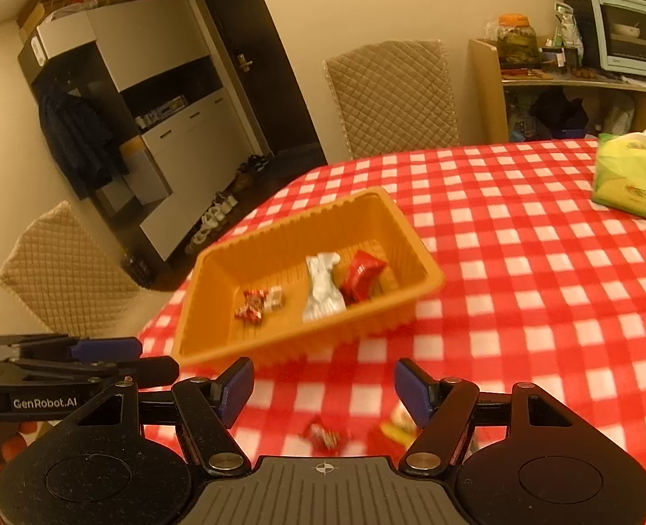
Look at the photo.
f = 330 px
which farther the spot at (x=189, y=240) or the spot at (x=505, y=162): the spot at (x=189, y=240)
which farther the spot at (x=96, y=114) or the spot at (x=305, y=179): the spot at (x=96, y=114)
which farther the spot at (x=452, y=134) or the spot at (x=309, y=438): the spot at (x=452, y=134)
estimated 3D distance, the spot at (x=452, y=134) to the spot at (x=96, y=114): 2147 mm
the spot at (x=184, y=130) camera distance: 2336 mm
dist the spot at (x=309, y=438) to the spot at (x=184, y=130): 2615 mm
